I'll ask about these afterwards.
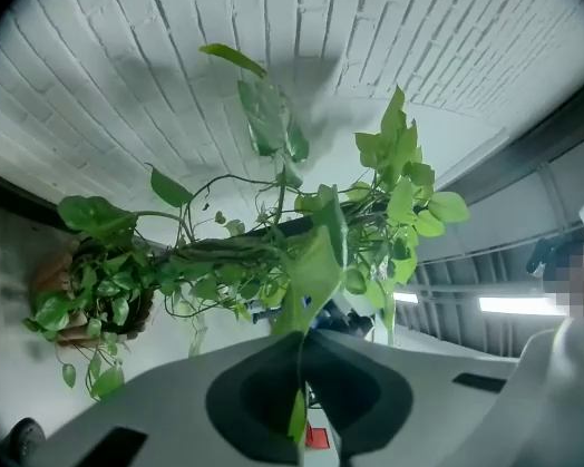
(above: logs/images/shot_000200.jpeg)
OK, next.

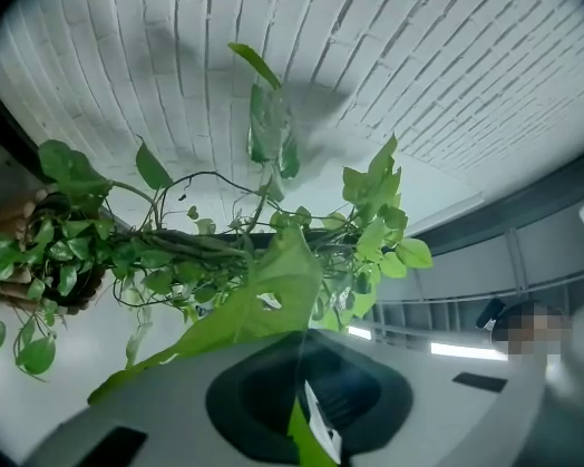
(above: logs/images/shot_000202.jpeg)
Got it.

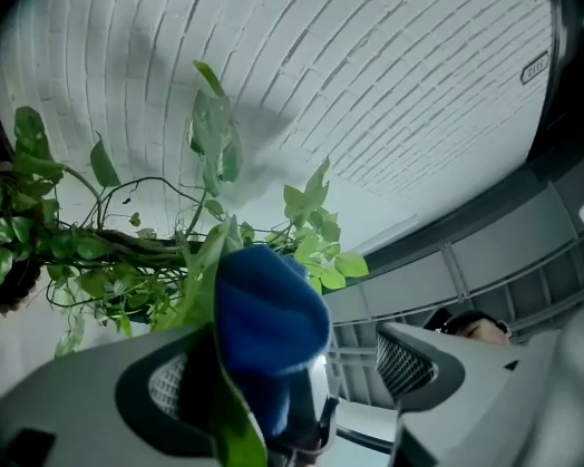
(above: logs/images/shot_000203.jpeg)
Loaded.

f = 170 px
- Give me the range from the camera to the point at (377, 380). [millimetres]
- about 2142 mm
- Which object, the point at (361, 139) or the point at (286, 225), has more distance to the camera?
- the point at (286, 225)
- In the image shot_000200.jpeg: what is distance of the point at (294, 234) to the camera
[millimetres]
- about 528 mm
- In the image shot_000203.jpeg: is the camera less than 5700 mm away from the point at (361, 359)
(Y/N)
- Y
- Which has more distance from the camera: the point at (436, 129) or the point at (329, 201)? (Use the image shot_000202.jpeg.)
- the point at (329, 201)
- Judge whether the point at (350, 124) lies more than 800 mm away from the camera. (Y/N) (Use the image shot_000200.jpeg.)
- N
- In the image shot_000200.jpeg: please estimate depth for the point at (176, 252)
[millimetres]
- about 463 mm
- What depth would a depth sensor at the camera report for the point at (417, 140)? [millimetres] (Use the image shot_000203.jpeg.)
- about 643 mm
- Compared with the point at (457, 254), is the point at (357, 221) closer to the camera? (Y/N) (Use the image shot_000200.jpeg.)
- Y
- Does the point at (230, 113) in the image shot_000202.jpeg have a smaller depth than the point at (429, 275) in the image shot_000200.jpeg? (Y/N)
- Y
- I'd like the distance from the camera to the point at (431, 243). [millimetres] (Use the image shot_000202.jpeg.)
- about 1998 mm
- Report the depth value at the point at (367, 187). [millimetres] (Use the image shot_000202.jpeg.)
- about 500 mm
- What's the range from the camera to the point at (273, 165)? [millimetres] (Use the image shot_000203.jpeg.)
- about 688 mm
